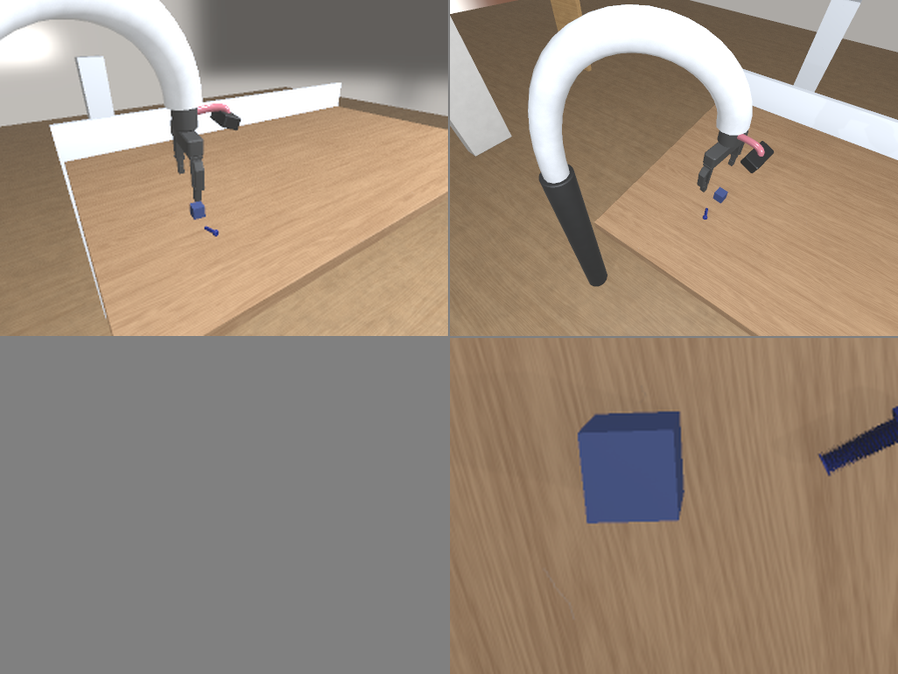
<question>how far apart the surface at x=660, y=410 and the surface at x=795, y=625
(in centimeters) Leave out the unit.</question>
<answer>8.6</answer>
<question>Of the two, the cube at x=632, y=466 and the surface at x=634, y=564, which one is farther back?</question>
<answer>surface at x=634, y=564</answer>
<question>The cube at x=632, y=466 from the surface at x=657, y=388, distance, in centimeters? Leave out the unit.</question>
<answer>3.2</answer>
<question>The bolt at x=879, y=438 is how far from the camera, in centimeters? Leave out the unit.</question>
<answer>19.3</answer>
<question>How far off is the surface at x=870, y=589 from whoever took this picture, in centimeters? Leave out the unit.</question>
<answer>21.8</answer>
<question>I want to know how far the surface at x=660, y=410 is from the camera. (in centimeters) Leave out the unit.</question>
<answer>20.4</answer>
<question>Guess how far the surface at x=757, y=372 is from the lens. (in centimeters) Leave out the unit.</question>
<answer>19.8</answer>
<question>Can you tell how far the surface at x=657, y=388 is from the camera, in centimeters? Leave out the unit.</question>
<answer>20.2</answer>
